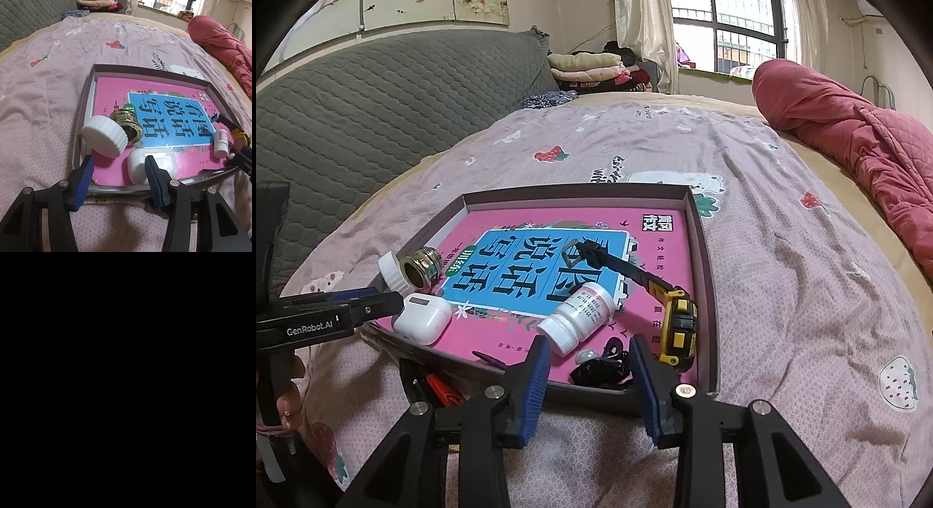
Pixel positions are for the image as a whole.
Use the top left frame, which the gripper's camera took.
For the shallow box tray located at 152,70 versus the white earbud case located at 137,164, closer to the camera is the white earbud case.
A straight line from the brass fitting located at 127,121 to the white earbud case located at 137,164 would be 0.048 m long.
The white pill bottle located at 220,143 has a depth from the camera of 0.161 m.
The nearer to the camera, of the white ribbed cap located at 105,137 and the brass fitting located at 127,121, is the white ribbed cap.
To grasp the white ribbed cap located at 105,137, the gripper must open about 0.046 m.
